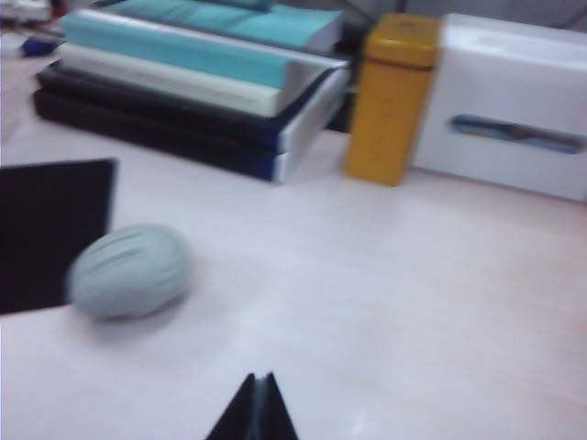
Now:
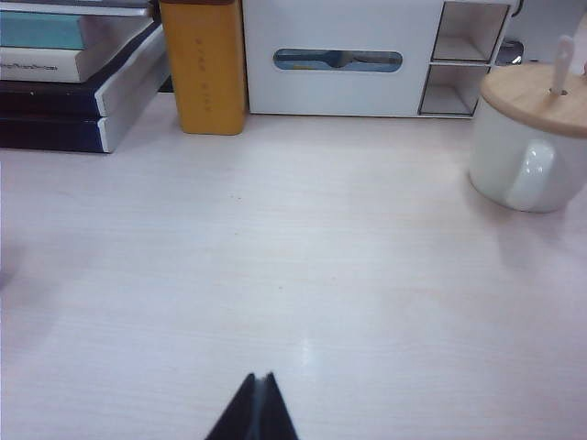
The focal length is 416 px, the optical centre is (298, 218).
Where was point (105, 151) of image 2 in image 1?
[278, 182]
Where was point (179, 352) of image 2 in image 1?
[335, 401]
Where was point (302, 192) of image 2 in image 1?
[459, 262]
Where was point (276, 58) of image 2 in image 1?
[456, 121]
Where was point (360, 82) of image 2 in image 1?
[537, 158]
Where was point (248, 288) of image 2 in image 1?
[401, 354]
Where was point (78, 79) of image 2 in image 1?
[271, 114]
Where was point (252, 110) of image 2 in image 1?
[415, 165]
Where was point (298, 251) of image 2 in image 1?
[453, 328]
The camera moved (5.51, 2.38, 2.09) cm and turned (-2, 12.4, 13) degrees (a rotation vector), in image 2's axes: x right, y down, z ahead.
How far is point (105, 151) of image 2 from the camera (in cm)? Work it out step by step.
Match in image 1: (278, 182)
Lens distortion: small
With the camera's turn undone = (278, 182) rotated by (2, -12.4, -13) degrees = (176, 182)
Disparity in x = 176 - 105 = 71 px
Pixels from centre = 176 - 298 = -122 px
Depth = (focal length × move right - pixels from centre × move ahead) / disparity = (416 × 5.51 - (-122) × 2.09) / 71 = (2292.16 - (-254.98)) / 71 = 2547.14 / 71 = 35.9 cm
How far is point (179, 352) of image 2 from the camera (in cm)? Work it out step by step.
Match in image 1: (335, 401)
Lens distortion: small
With the camera's turn undone = (335, 401) rotated by (2, -12.4, -13) degrees = (283, 380)
Disparity in x = 283 - 179 = 104 px
Pixels from centre = 283 - 298 = -15 px
Depth = (focal length × move right - pixels from centre × move ahead) / disparity = (416 × 5.51 - (-15) × 2.09) / 104 = (2292.16 - (-31.35)) / 104 = 2323.51 / 104 = 22.3 cm
